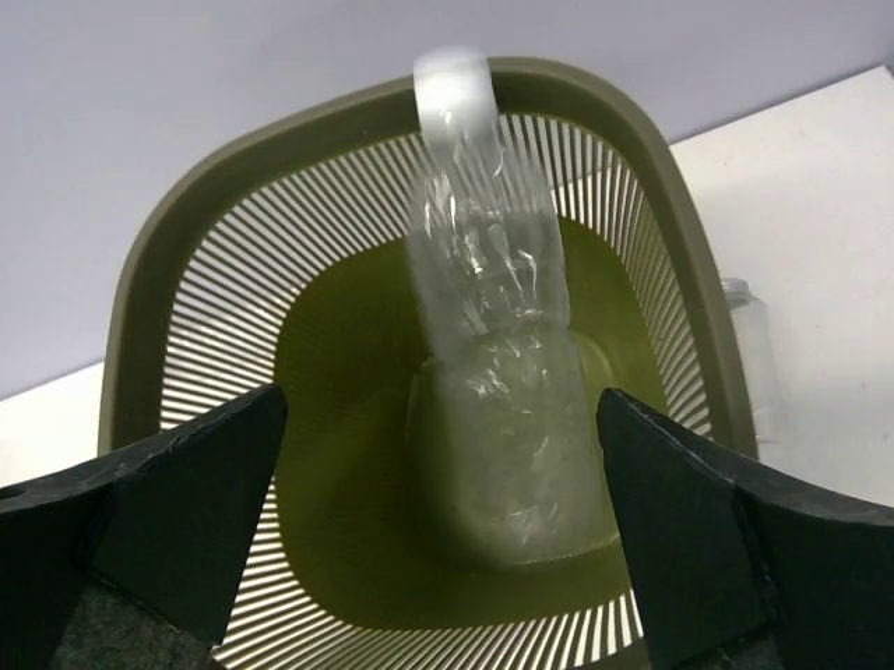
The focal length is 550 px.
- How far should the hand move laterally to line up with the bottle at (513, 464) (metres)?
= 0.049 to the right
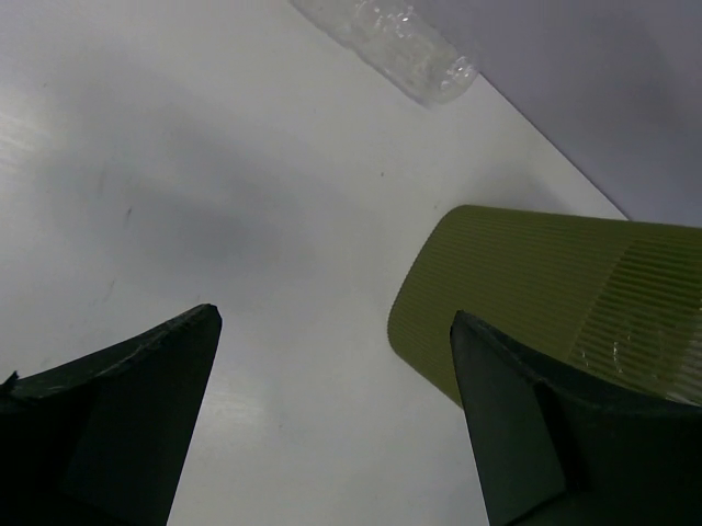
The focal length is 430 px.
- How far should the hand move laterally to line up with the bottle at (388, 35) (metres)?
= 0.036 to the right
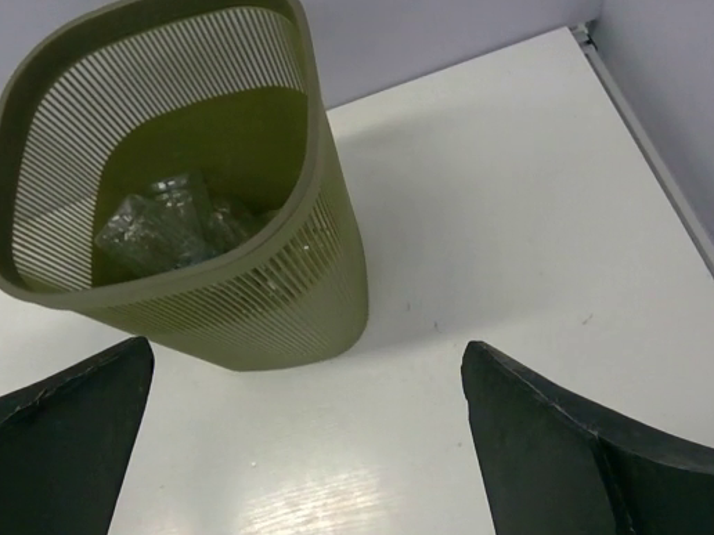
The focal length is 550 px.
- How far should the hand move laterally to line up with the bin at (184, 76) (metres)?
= 0.121 to the left
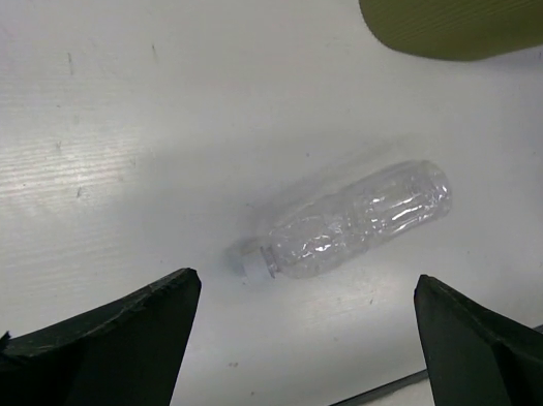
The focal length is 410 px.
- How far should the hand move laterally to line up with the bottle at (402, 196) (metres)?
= 0.093 to the right
